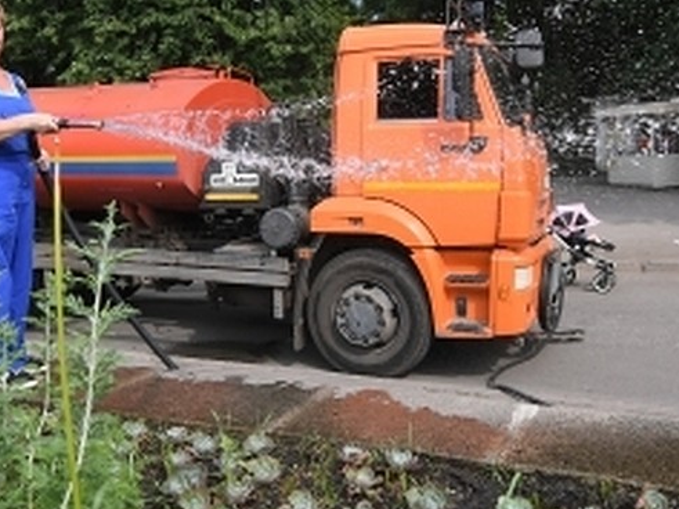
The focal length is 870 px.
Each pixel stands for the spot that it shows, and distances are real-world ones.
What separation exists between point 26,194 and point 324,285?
2.26 metres

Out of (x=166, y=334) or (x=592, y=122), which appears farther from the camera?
(x=592, y=122)

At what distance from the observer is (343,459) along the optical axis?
3076 mm

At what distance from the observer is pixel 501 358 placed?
608 centimetres

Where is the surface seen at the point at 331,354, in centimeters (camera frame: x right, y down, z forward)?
(-6, 64, 561)

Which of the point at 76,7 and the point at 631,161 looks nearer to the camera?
the point at 76,7

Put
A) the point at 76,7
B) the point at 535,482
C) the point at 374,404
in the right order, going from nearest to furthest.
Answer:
the point at 535,482
the point at 374,404
the point at 76,7

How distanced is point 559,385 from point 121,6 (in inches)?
396

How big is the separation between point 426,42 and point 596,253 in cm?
565

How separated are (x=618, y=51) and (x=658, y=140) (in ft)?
16.9

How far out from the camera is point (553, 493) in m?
2.81

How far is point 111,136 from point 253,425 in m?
3.20

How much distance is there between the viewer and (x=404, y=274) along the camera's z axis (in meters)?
5.40

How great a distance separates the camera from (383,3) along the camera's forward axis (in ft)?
77.8

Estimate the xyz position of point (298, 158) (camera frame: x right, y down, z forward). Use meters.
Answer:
(-0.29, -0.67, 5.99)

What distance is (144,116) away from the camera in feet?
19.8

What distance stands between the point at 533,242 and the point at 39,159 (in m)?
3.04

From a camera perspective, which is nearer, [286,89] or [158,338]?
[158,338]

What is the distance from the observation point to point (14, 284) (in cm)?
384

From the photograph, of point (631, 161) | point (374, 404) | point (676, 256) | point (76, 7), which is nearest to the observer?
point (374, 404)

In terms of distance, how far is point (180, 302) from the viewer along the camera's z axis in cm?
795

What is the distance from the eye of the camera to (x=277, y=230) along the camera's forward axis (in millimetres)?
5531

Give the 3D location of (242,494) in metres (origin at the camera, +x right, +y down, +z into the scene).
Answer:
(-0.31, 0.75, 2.76)
